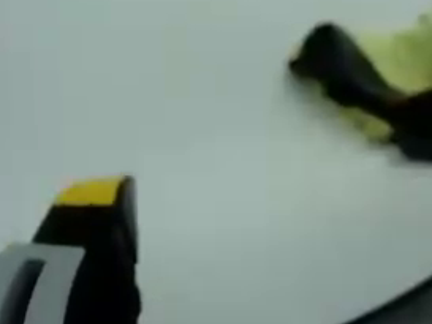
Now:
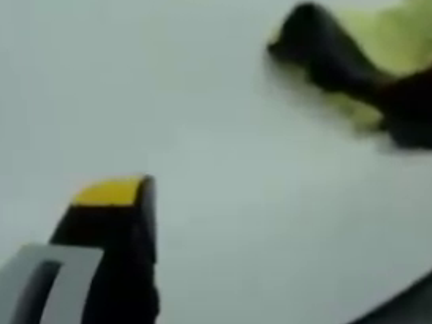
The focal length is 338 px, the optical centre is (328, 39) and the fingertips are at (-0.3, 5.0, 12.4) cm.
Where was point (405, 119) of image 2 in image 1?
[415, 134]
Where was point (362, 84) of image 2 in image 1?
[375, 100]
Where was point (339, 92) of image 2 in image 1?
[353, 107]
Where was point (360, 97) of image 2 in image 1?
[372, 112]
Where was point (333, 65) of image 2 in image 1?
[348, 82]
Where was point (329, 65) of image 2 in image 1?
[345, 82]
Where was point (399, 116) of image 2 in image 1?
[409, 130]
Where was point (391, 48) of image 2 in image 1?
[404, 67]
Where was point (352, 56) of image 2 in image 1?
[366, 74]
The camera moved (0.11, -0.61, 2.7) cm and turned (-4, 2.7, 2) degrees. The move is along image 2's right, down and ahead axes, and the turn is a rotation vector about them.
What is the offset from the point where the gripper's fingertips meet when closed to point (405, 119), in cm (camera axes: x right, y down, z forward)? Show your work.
In image 1: (415, 134)
Lens distortion: too large to triangulate
Estimated depth ≈ 32.3 cm
Right of the camera ≈ 7.7 cm
Down from the camera ≈ 7.9 cm
From the fingertips = (right, down, depth) - fingertips = (7.7, 7.9, 32.3) - (-0.3, 5.0, 12.4) = (8.0, 2.9, 19.9) cm
Is that point where the fingertips would close? no
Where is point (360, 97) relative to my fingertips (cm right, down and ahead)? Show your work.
In image 1: (372, 112)
Lens distortion: too large to triangulate
Estimated depth ≈ 33.0 cm
Right of the camera = (x - centre x) · depth / focal length = (360 - 328) · 33.0 / 338 = 3.1 cm
Down from the camera = (y - centre y) · depth / focal length = (97 - 39) · 33.0 / 338 = 5.7 cm
From the fingertips = (right, down, depth) - fingertips = (3.1, 5.7, 33.0) - (-0.3, 5.0, 12.4) = (3.4, 0.7, 20.6) cm
Is that point where the fingertips would close? no
